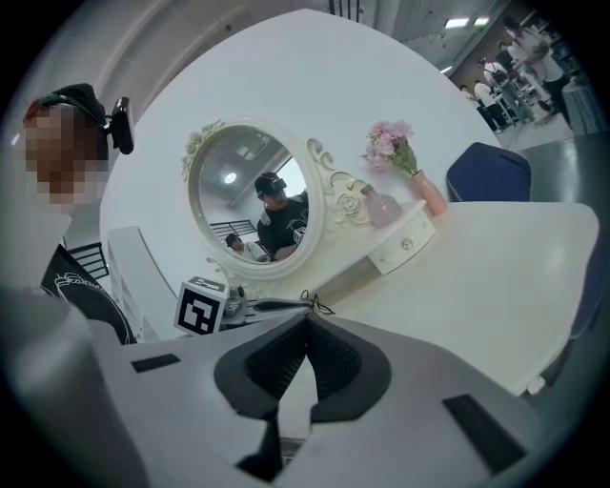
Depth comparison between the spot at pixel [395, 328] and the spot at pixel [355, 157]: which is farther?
The spot at pixel [355, 157].
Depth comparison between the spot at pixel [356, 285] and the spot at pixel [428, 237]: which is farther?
The spot at pixel [356, 285].
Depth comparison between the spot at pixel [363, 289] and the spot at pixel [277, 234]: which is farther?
The spot at pixel [277, 234].
